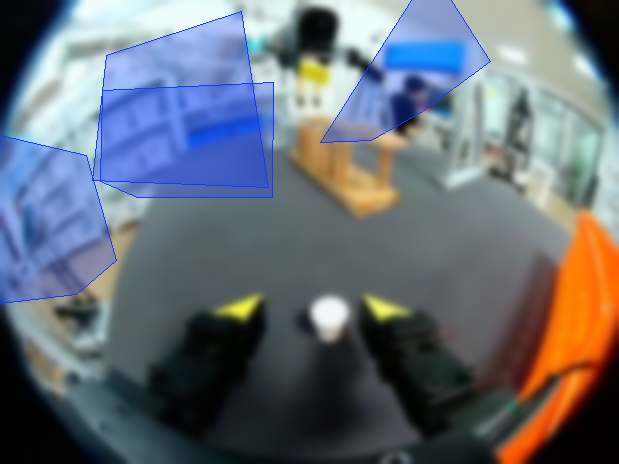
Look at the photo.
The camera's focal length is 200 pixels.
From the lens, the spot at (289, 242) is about 7.8 inches away.
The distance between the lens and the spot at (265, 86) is 59.4 inches.
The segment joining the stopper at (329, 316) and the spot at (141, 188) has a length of 90.1 inches.
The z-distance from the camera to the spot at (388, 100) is 17.7 inches.
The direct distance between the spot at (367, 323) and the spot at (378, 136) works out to 7.1 inches.
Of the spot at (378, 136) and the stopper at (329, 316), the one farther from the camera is the spot at (378, 136).
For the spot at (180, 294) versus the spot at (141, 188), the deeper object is the spot at (141, 188).
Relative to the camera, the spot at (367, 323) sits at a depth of 3.9 inches.
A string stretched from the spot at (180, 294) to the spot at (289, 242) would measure 4.7 inches.
